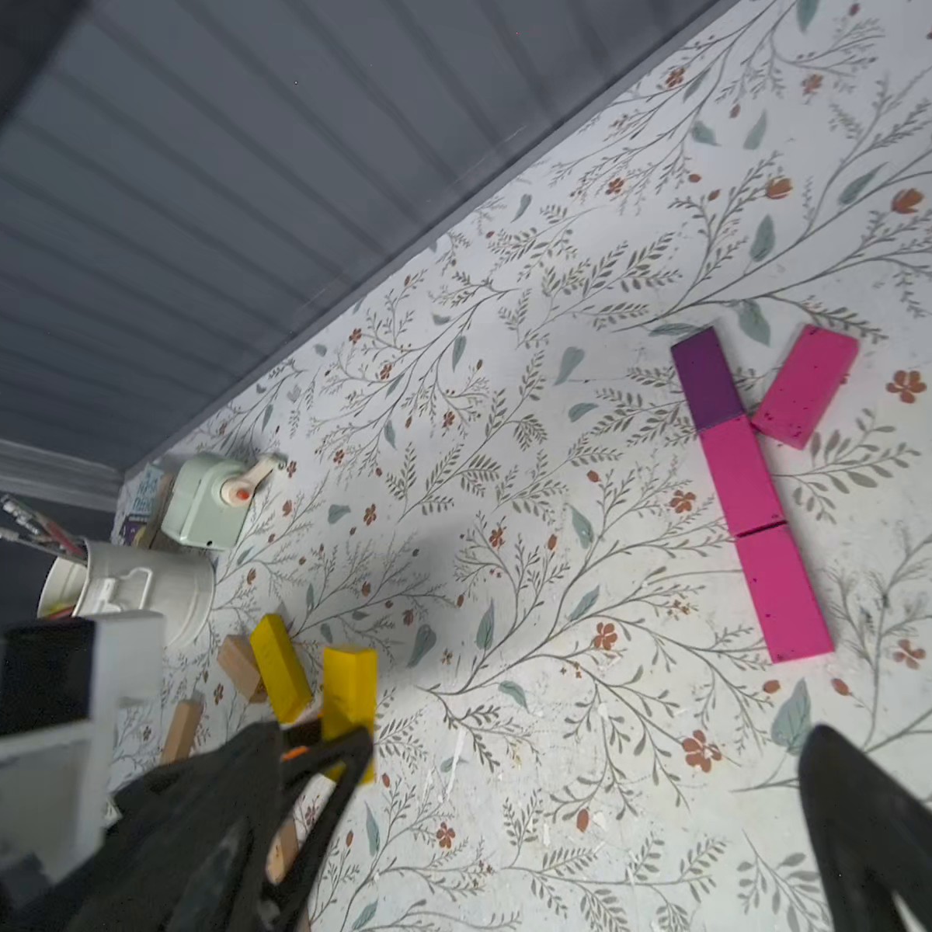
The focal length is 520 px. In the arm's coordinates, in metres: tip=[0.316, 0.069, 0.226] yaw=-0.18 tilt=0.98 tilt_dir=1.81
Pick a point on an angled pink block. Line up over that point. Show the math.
Angled pink block: at (729, 441)
Going straight down, the gripper lands at: (767, 718)
Gap right in the image ≈ 0.003 m
Gap up in the image ≈ 0.135 m
Image right, in the arm's axes = (cos(yaw), sin(yaw)) = (cos(-0.18), sin(-0.18)) = (0.984, -0.179)
Image up, in the arm's axes = (-sin(yaw), cos(yaw)) = (0.179, 0.984)
Move = gap right × image right + gap up × image up = 0.003 × (0.984, -0.179) + 0.135 × (0.179, 0.984) = (0.027, 0.132) m
Target = tip + move = (0.316, 0.069) + (0.027, 0.132) = (0.343, 0.201) m
Length of the move = √(0.027² + 0.132²) = 0.135 m
Lined up to begin with (within 0.02 m)? 0.135 ≥ 0.02, so no
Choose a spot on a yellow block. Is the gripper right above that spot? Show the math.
Yellow block: at (351, 665)
Going straight down, the gripper lands at: (767, 718)
Gap right in the image ≈ -0.159 m
Gap up in the image ≈ 0.020 m
Image right, in the arm's axes = (cos(yaw), sin(yaw)) = (cos(-0.18), sin(-0.18)) = (0.984, -0.179)
Image up, in the arm's axes = (-sin(yaw), cos(yaw)) = (0.179, 0.984)
Move = gap right × image right + gap up × image up = -0.159 × (0.984, -0.179) + 0.020 × (0.179, 0.984) = (-0.153, 0.048) m
Target = tip + move = (0.316, 0.069) + (-0.153, 0.048) = (0.163, 0.117) m
Length of the move = √((-0.153)² + 0.048²) = 0.160 m
Lined up (within 0.02 m)? 0.160 ≥ 0.02, so no
